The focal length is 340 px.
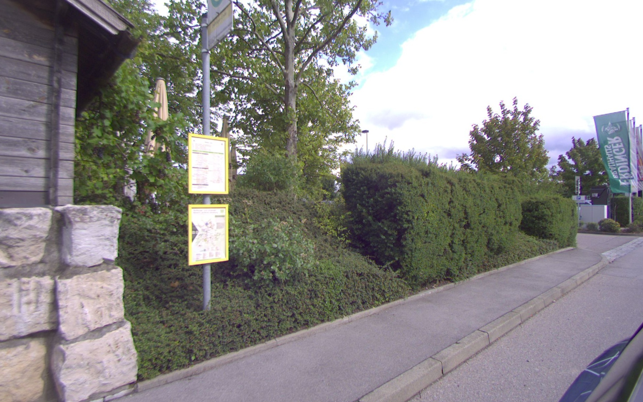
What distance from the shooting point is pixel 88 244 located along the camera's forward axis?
7.34ft

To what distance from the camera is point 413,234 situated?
4.61 m

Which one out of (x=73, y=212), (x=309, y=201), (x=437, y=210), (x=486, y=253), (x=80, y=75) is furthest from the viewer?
(x=486, y=253)

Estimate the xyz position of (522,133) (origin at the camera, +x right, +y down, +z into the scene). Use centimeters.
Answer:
(1149, -373, 1973)

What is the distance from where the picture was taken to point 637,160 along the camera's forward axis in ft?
69.8

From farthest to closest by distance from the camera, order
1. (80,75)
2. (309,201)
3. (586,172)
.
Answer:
(586,172), (309,201), (80,75)

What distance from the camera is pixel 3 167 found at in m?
2.35

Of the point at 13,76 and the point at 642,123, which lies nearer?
the point at 13,76

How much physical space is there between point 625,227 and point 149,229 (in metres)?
24.0

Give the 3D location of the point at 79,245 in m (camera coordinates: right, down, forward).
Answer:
(-1.58, 0.28, 2.24)

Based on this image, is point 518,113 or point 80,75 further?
point 518,113

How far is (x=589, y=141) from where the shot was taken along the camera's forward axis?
2931 centimetres

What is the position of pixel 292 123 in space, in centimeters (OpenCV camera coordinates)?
(-84, -214, 984)

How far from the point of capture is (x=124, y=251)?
3.43 m

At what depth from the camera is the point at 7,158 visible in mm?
2365

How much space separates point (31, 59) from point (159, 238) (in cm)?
164

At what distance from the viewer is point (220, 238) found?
3249 millimetres

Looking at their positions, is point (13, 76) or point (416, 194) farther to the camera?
point (416, 194)

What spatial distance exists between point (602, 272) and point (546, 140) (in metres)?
17.1

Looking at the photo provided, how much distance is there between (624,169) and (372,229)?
2201 centimetres

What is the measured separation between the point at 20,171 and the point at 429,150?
18.0 feet

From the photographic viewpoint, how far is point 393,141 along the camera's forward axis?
5337 millimetres

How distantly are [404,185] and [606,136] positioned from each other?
21.9 meters
